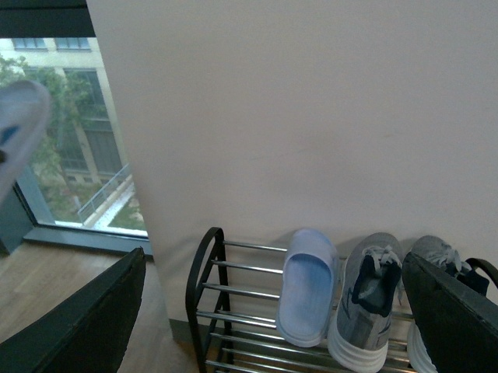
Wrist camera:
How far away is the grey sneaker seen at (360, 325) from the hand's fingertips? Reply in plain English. Distance is 13.9 inches.
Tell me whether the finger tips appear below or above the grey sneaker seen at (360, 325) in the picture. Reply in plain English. In the picture, the finger tips are above the grey sneaker seen at (360, 325).
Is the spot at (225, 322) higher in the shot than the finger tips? No.
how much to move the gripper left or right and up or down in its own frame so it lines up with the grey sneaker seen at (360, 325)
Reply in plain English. Shift 5.2 inches right and 10.8 inches down.
